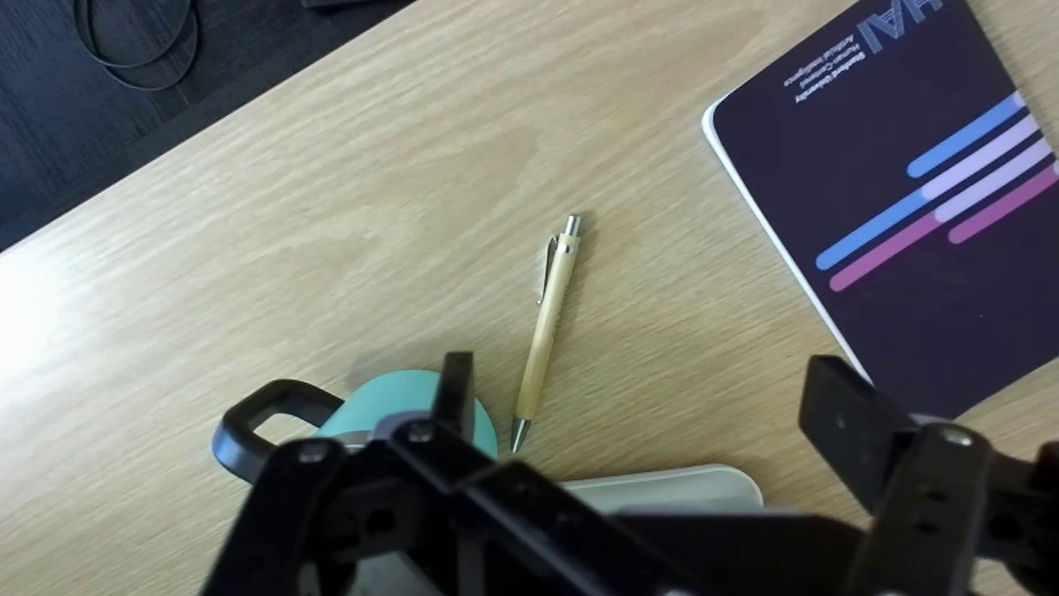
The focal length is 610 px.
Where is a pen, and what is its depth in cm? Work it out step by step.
Location: (564, 241)
Edge pixels: (520, 447), (570, 215)
Apparent size = sqrt((570 - 520)^2 + (447 - 215)^2) = 237 px
True size: about 13.1 cm
Distance from the camera = focal length * true size / apparent size = 610 * 13.1 / 237 = 33.7 cm
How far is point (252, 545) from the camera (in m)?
0.086
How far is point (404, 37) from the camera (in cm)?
30.6
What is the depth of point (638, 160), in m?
0.315
